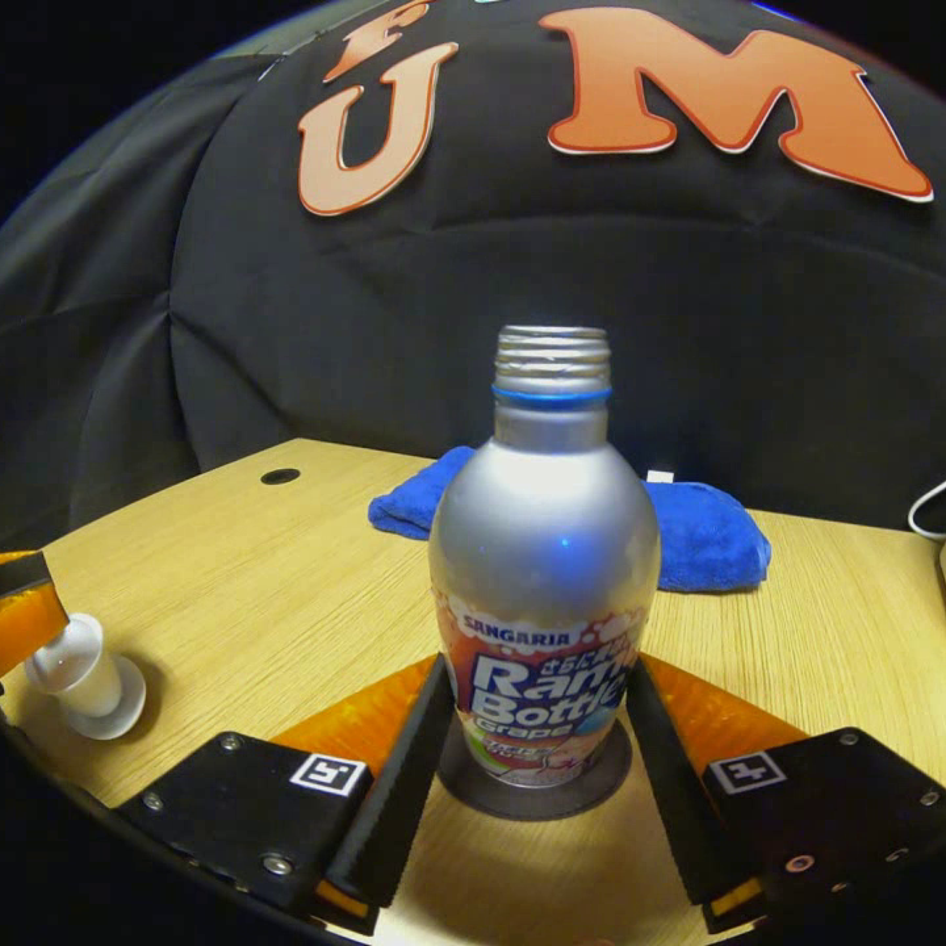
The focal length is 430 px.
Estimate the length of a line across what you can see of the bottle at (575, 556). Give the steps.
True size ~ 5.5 cm
Edge pixels: (430, 556), (660, 556)
Apparent size = 660 - 430 = 230 px
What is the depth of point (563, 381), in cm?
8.4
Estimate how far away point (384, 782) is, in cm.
7.4
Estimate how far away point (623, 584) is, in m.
0.09
